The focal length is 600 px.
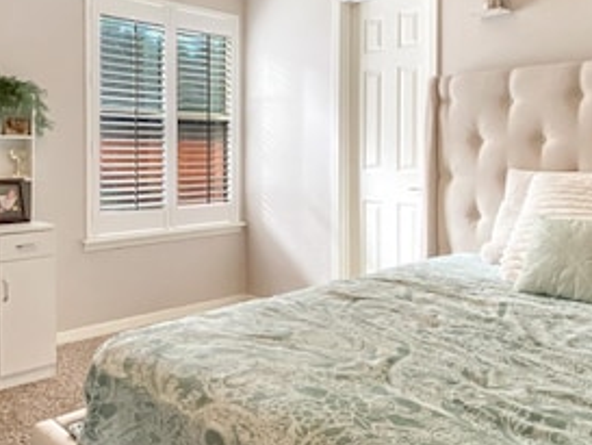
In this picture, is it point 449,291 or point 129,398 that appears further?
point 449,291

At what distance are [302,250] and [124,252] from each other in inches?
46.4

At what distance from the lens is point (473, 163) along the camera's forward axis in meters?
3.05

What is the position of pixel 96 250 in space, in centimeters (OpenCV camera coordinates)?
(-124, 16, 368)

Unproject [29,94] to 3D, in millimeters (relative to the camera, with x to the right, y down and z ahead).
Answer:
(-1432, -689, 3093)

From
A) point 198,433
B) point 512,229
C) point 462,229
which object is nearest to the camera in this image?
point 198,433

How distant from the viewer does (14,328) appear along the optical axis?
297 centimetres

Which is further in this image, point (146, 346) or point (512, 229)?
point (512, 229)

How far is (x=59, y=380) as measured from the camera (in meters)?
3.08

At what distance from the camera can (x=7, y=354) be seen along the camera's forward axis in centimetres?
296

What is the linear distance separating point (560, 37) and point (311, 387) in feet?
7.70

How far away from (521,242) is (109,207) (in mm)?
2458

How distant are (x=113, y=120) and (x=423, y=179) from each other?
75.1 inches

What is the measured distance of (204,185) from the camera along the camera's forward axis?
4257 mm

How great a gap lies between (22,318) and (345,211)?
6.54ft

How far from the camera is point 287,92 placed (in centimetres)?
409

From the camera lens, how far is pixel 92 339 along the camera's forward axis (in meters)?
3.67

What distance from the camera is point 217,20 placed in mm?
4158

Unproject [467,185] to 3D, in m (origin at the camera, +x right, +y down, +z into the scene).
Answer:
(0.84, -0.20, 3.07)

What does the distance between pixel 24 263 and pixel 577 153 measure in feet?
8.73

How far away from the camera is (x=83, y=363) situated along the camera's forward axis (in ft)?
10.8

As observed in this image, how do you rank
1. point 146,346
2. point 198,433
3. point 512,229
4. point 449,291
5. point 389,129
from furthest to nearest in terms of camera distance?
point 389,129 > point 512,229 > point 449,291 > point 146,346 > point 198,433
